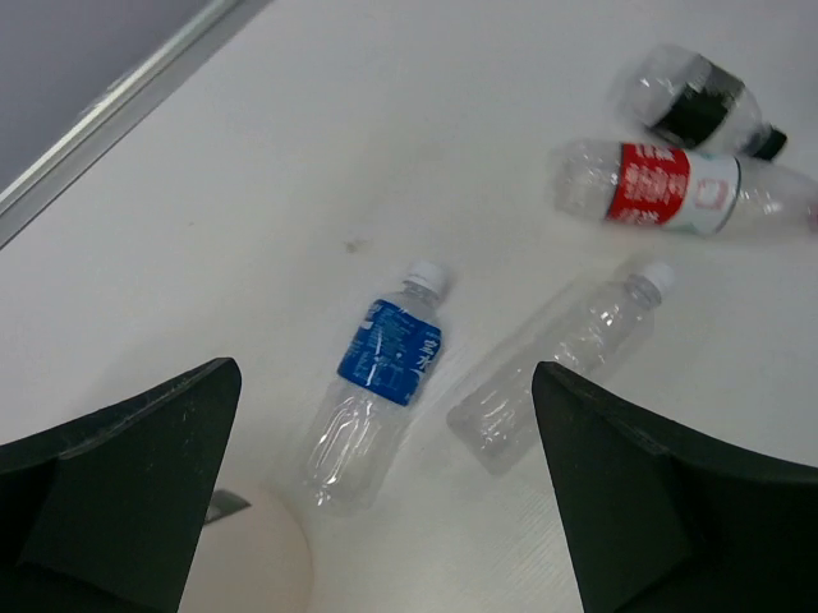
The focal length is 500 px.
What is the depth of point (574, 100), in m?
0.468
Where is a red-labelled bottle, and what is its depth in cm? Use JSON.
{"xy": [674, 189], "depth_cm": 38.2}
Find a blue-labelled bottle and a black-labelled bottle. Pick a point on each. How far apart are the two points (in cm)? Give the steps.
Blue-labelled bottle: pixel (390, 364), depth ≈ 37.8 cm
Black-labelled bottle: pixel (695, 107), depth ≈ 39.6 cm
Gap across the image ≈ 31.8 cm
Depth gap = 39.6 − 37.8 = 1.8 cm
Straight-line distance = √(gap across the image² + depth gap²) = √(31.8² + 1.8²) = 31.9 cm
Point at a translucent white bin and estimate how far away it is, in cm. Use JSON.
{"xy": [251, 565], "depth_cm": 40.1}
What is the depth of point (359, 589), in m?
0.407
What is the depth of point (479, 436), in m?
0.420
